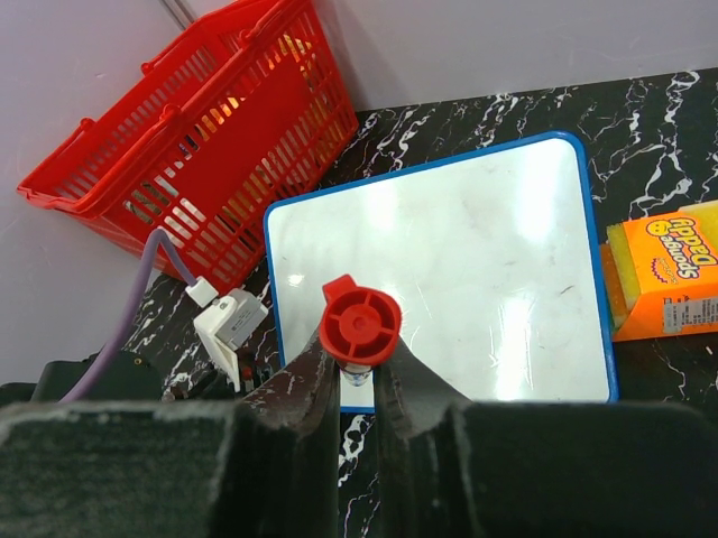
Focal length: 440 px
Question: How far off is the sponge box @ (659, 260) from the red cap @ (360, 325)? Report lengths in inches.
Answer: 11.9 inches or so.

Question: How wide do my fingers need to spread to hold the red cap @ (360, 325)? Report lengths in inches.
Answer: Somewhere near 0.7 inches.

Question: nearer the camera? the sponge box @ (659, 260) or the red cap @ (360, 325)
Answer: That's the red cap.

